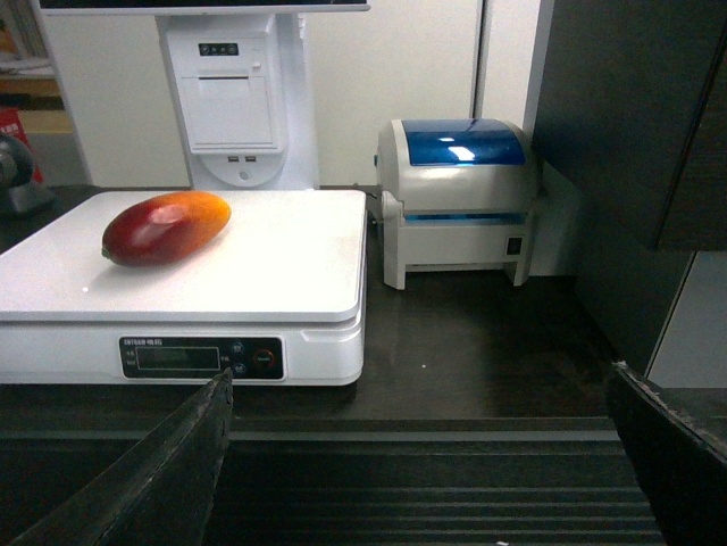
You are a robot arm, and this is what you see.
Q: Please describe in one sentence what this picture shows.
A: A red and orange fruit rests on the flat white top of a weighing scale, with a white machine that has a blue lid standing nearby and two dark gripper fingers in the foreground.
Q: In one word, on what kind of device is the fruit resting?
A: Scale
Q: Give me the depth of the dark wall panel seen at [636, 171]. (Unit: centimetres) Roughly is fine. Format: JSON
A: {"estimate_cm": 30}
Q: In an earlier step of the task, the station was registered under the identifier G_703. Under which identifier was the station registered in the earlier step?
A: G_703
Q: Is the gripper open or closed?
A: It is open.
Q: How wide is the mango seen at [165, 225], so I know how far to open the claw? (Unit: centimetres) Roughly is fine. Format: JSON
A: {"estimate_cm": 6}
